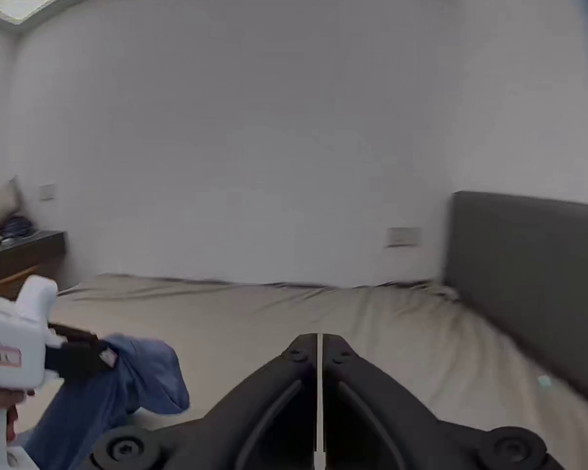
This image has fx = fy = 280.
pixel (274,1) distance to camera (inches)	44
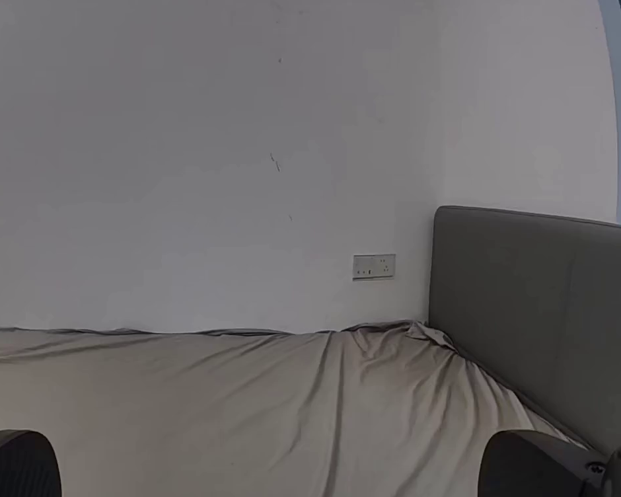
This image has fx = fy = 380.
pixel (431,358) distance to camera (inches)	48
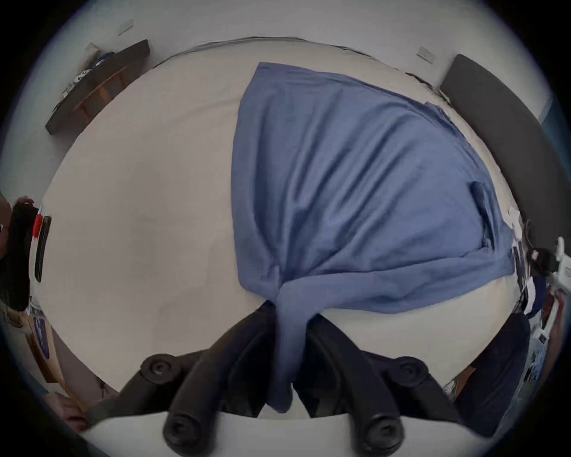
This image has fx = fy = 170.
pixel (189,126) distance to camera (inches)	8
